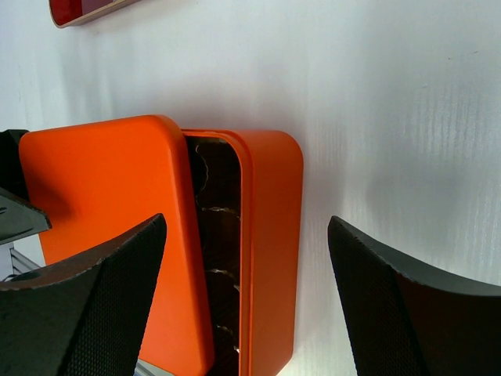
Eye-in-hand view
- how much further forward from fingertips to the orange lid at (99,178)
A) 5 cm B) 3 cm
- A
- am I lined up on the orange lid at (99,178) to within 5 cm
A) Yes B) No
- B
